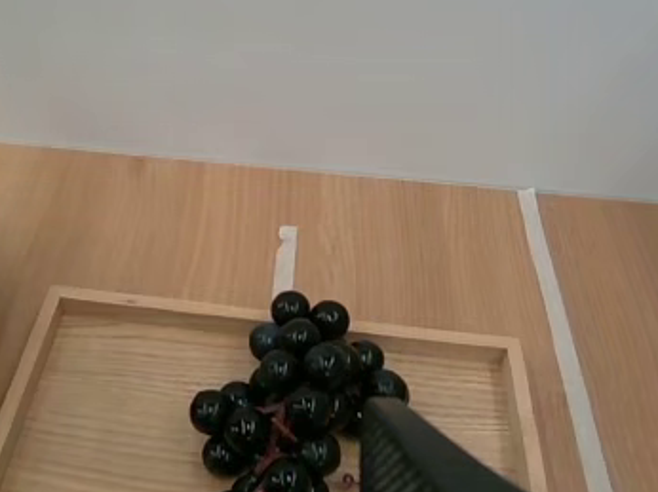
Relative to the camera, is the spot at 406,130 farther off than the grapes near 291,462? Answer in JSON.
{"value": true}
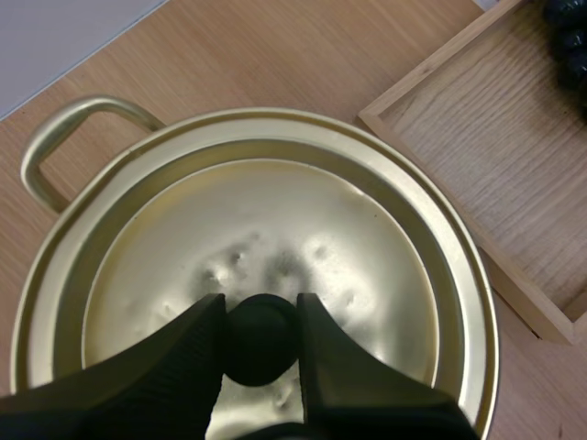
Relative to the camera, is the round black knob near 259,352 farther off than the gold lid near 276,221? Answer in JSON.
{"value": false}
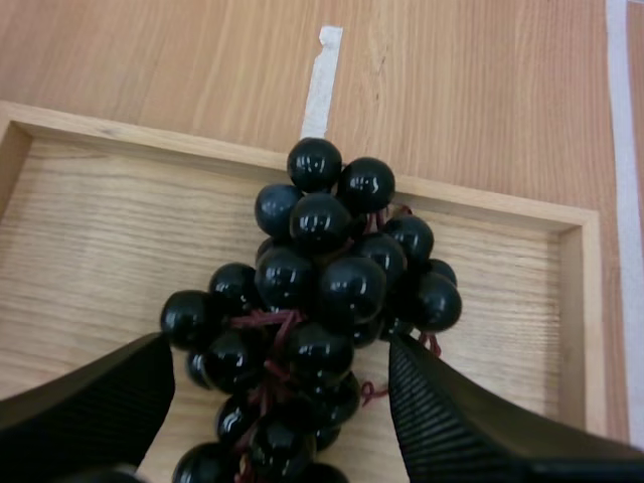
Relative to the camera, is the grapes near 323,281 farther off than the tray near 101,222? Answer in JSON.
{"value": false}
